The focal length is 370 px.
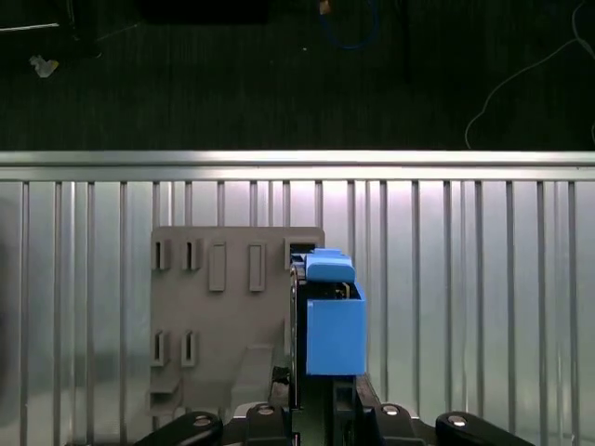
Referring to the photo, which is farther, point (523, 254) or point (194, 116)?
point (194, 116)

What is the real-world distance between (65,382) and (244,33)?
118.2 centimetres

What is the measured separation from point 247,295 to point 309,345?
33.0 cm

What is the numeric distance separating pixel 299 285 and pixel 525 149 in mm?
1449

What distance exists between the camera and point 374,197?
17.78 inches

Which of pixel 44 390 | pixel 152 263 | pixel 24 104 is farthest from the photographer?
pixel 24 104

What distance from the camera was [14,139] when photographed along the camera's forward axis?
1238mm

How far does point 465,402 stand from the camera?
45.1 cm

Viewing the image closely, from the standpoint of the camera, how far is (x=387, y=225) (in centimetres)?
45.1

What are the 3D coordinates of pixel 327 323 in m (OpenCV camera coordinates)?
(0.009, 0.030, 0.116)

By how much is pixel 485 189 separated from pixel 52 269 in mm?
540

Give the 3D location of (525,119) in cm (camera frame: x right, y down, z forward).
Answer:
(80.8, -38.4, 129.1)

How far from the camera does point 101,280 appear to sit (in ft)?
1.45

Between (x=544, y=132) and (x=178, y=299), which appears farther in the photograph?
(x=544, y=132)

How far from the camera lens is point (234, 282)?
436 mm

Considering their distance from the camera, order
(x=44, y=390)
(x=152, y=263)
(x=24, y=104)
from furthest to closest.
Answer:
(x=24, y=104), (x=44, y=390), (x=152, y=263)

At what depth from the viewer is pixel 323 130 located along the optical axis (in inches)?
49.52

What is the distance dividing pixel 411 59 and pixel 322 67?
1.034 feet

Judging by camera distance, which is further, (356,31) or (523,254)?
(356,31)

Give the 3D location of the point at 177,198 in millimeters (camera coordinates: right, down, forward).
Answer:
(-146, -35, 445)

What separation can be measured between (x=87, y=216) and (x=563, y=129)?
151.4 centimetres

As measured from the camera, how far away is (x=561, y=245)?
1.498ft

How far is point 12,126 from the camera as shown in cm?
123.7
